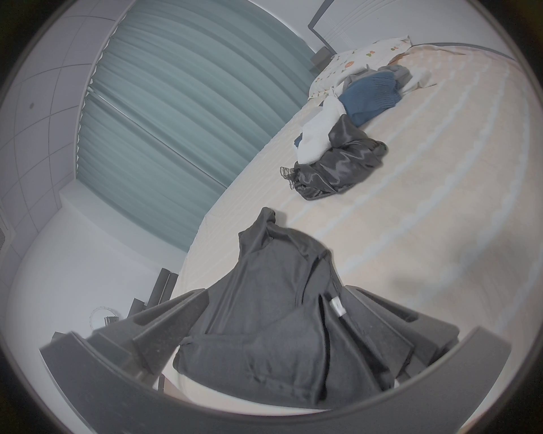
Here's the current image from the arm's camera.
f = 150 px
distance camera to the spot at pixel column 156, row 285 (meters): 1.77
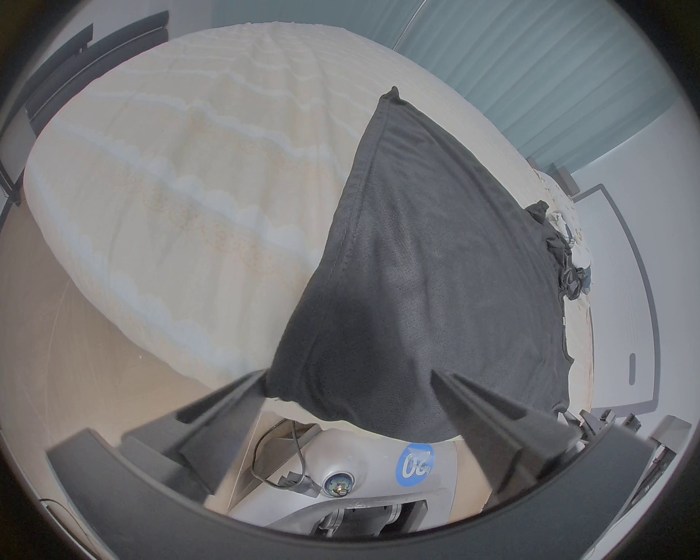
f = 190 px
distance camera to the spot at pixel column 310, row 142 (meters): 0.14
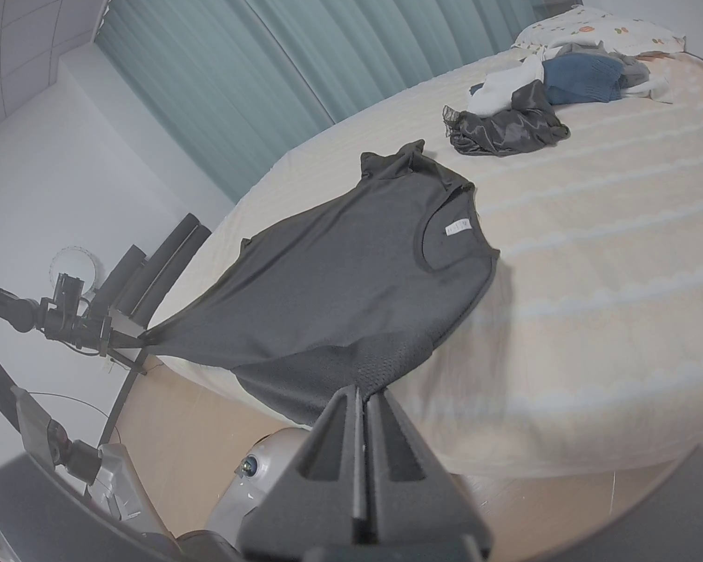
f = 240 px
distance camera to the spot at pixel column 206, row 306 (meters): 0.53
